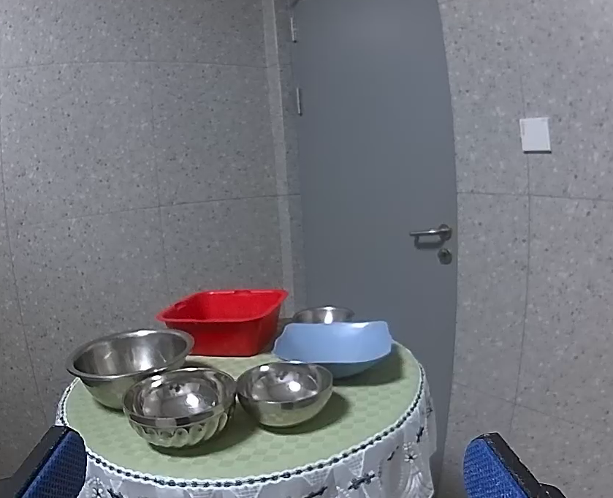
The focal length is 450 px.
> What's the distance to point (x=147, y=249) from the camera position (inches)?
69.5 in
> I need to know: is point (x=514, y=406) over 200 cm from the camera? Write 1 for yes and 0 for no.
0
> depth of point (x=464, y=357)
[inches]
55.2 in
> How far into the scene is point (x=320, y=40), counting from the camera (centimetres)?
186.8 cm
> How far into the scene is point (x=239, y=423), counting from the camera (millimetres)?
609 mm
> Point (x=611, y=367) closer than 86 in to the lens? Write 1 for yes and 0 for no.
1
